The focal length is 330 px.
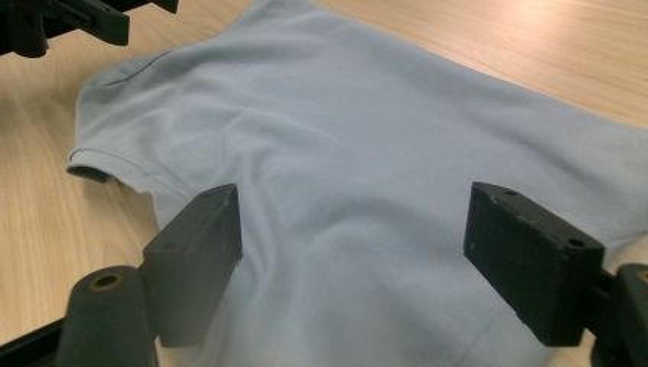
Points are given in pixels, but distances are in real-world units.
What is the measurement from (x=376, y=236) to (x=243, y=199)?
3.31 inches

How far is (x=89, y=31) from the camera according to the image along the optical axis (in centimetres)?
22.0

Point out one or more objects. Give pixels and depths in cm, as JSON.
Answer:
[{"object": "cloth", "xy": [359, 115], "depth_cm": 24.1}]

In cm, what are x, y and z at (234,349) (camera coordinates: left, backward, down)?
(4.0, -14.8, 7.5)

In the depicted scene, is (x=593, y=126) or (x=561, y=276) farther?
(x=593, y=126)

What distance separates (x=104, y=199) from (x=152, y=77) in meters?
0.116

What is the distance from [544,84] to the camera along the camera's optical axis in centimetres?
24.5

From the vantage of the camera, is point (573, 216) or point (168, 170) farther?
point (168, 170)

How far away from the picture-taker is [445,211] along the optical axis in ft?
0.587

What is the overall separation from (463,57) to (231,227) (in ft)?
0.868

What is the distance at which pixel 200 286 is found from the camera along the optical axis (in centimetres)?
7.3

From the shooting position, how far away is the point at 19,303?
178 millimetres

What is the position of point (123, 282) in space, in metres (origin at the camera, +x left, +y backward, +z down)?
(0.037, -0.061, 0.018)

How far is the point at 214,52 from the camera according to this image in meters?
0.297

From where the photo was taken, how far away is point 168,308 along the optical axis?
6.8 centimetres

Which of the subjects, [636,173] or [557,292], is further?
[636,173]

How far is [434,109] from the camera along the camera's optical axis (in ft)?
0.773

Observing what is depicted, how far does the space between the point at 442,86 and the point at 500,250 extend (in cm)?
19.6
